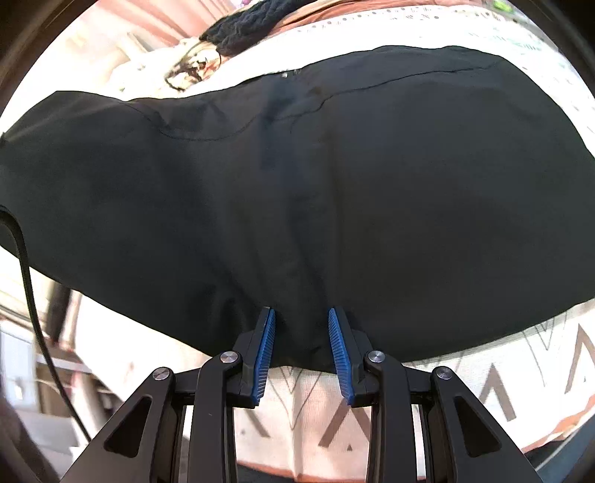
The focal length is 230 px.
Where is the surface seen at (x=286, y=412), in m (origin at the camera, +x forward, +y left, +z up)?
(0.125, 0.009, -0.102)

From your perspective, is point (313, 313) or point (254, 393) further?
point (313, 313)

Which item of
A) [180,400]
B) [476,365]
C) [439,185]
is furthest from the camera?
[439,185]

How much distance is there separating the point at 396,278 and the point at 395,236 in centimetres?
2.6

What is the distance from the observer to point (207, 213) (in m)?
0.17

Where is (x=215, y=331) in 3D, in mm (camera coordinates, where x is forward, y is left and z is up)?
(143, 59, -51)

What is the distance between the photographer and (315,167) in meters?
0.17

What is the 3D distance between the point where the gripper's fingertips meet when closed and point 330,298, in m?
0.02

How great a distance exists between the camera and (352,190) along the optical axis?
0.15 meters

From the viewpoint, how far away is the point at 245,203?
6.53 inches

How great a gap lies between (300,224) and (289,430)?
141 millimetres

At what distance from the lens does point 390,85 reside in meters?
0.17

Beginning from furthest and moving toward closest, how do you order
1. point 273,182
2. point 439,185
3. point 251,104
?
point 251,104
point 273,182
point 439,185

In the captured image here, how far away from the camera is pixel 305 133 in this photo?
0.598 feet

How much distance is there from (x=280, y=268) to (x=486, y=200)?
14.6 centimetres

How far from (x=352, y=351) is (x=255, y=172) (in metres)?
0.15

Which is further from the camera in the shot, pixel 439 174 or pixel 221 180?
pixel 221 180

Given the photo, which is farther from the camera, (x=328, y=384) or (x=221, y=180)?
(x=221, y=180)

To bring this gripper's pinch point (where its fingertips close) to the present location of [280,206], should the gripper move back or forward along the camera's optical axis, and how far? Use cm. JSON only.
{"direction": "forward", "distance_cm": 3.0}

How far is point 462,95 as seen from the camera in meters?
0.14

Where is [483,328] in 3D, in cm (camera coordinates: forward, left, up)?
(9.6, -10.6, -4.2)

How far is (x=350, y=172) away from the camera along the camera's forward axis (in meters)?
0.15

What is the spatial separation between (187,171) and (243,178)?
5.8 cm

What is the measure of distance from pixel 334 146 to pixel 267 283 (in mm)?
116

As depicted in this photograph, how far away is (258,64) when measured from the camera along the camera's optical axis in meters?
0.43

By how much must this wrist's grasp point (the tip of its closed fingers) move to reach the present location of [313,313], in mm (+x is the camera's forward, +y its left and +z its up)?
(9, -7, 1)

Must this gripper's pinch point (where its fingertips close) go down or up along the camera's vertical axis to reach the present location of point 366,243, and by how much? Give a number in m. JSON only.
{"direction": "up", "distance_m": 0.045}
